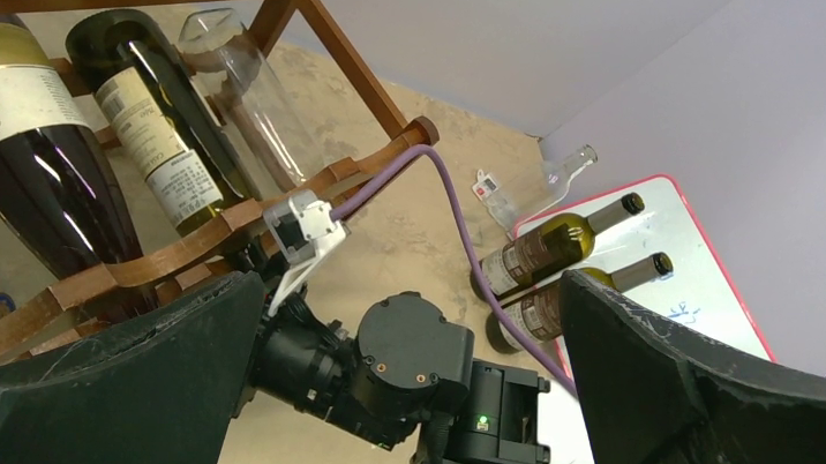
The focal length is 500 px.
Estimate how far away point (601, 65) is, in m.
0.998
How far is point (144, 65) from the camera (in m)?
0.391
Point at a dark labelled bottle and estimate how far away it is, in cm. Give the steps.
Location: (129, 66)
Opposite edges: (119, 139), (196, 90)
Span in pixels = √((196 − 119)² + (139 − 90)²) = 91 px
Real span ≈ 7.0 cm
Distance = focal length × real span ÷ span in pixels = 500 × 7.0 ÷ 91 = 38.5 cm
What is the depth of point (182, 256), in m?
0.297
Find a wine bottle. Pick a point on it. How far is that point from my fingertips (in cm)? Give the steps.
Where the fingertips would meet: pixel (408, 281), depth ≈ 14.8 cm
Wine bottle: pixel (554, 245), depth ≈ 67.9 cm
Ahead = object depth − fingertip depth = 67.9 − 14.8 = 53.1 cm
Right of the fingertips ≈ 17.2 cm
Down from the fingertips ≈ 4.0 cm
Total distance = √(ahead² + right² + down²) = √(53.1² + 17.2² + 4.0²) = 56.0 cm
